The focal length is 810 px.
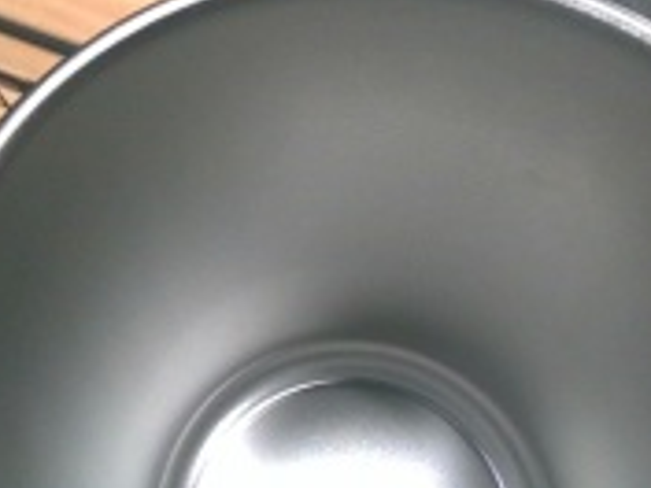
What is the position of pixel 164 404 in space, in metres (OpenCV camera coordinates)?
(-0.021, 0.020, 0.102)

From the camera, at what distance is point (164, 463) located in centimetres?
10.3

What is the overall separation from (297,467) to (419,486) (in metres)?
0.017

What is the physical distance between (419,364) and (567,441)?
0.023m

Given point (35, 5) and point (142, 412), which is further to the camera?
point (35, 5)

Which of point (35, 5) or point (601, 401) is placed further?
point (35, 5)

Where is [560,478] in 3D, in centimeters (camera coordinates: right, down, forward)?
(2.9, 2.9, 10.1)

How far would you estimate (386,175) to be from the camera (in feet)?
0.319

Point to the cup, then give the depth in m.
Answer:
(386, 345), 0.114 m

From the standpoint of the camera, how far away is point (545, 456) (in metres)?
0.103

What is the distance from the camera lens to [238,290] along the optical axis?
10.2 cm

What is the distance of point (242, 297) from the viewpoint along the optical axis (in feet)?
0.340

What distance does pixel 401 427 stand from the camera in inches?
4.52

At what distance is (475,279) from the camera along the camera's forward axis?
102 millimetres

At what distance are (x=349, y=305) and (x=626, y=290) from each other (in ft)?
0.118

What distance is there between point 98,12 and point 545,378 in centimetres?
29.2

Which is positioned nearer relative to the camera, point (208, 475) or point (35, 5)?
point (208, 475)

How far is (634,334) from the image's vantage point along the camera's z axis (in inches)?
3.61
